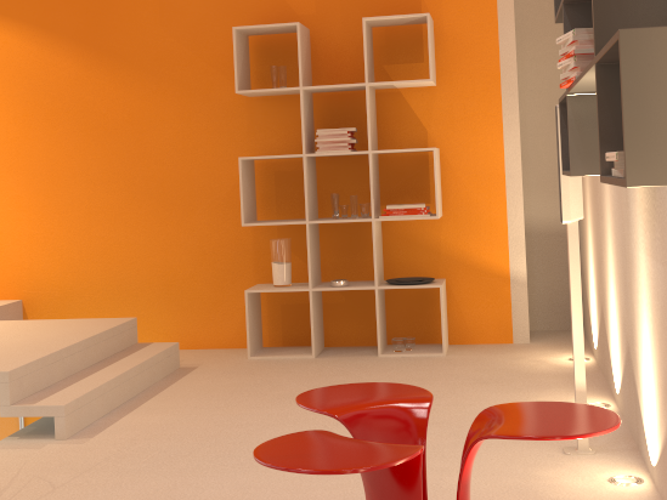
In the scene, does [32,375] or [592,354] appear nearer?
[32,375]

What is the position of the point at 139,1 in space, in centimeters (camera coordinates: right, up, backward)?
(-126, 161, -686)

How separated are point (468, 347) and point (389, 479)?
3910mm

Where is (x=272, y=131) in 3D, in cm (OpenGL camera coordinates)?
(-39, 75, -679)

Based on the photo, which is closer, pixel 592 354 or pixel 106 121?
pixel 592 354

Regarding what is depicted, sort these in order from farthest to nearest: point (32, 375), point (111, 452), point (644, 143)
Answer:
point (32, 375), point (111, 452), point (644, 143)

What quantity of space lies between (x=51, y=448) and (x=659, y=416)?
2.48 metres

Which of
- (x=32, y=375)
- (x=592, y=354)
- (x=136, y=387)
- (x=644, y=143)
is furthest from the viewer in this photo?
(x=592, y=354)

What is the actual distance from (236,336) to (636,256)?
11.6ft

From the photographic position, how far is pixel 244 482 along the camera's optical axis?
395 cm

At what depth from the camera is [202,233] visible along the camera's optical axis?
6.92m

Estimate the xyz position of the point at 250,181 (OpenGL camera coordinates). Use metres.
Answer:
(-0.51, 0.43, -6.67)

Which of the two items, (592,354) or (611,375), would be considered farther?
(592,354)

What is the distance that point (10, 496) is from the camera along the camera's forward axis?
3896 mm

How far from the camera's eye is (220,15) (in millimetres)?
6786

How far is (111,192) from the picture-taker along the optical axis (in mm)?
6989

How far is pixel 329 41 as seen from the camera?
6.69 meters

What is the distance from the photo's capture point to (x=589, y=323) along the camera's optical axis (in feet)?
20.9

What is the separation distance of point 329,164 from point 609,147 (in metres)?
4.55

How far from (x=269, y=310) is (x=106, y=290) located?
43.0 inches

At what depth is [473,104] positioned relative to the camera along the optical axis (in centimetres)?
658

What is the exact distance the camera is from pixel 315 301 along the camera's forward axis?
6.53 meters

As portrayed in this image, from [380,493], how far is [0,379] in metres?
2.51
